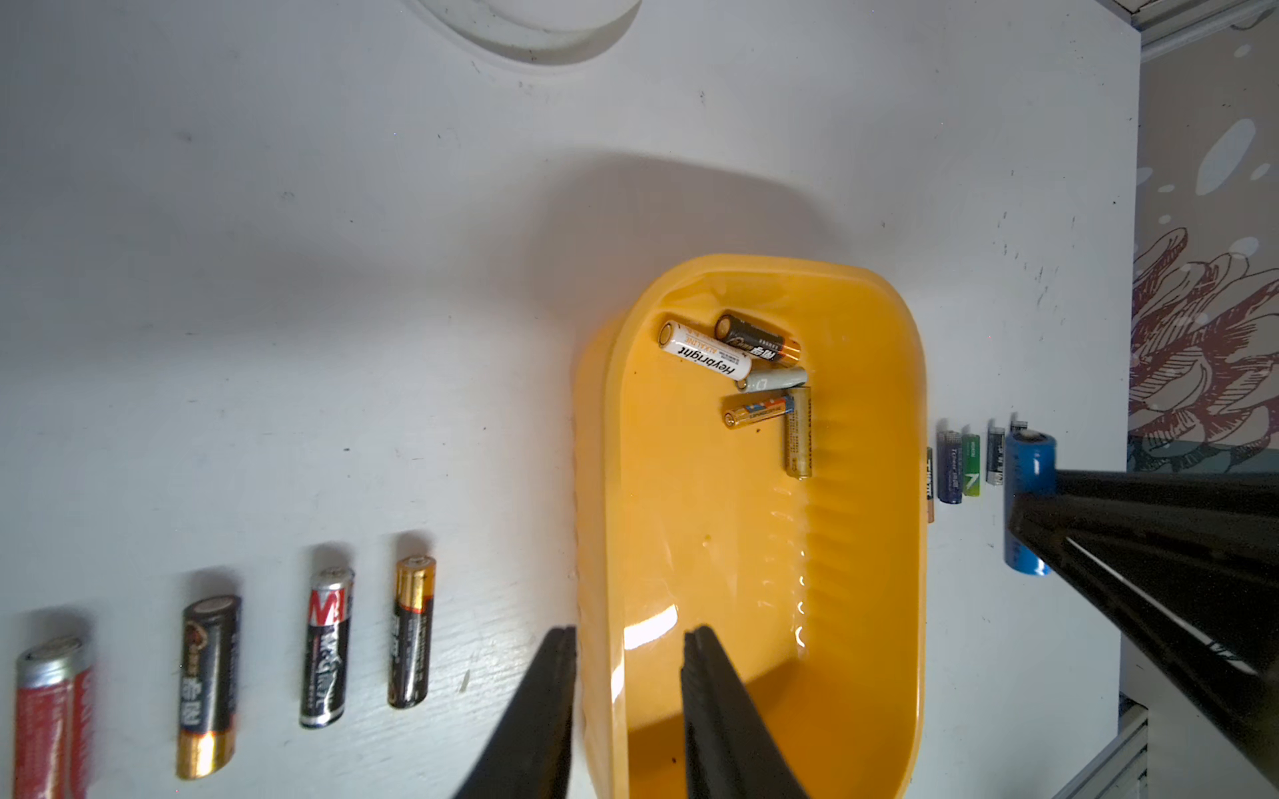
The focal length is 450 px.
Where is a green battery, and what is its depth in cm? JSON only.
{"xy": [970, 437], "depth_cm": 33.9}
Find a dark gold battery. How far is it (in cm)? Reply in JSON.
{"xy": [415, 570], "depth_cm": 16.5}
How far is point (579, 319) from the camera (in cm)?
20.1
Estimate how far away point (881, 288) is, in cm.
19.3
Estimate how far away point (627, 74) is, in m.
0.208
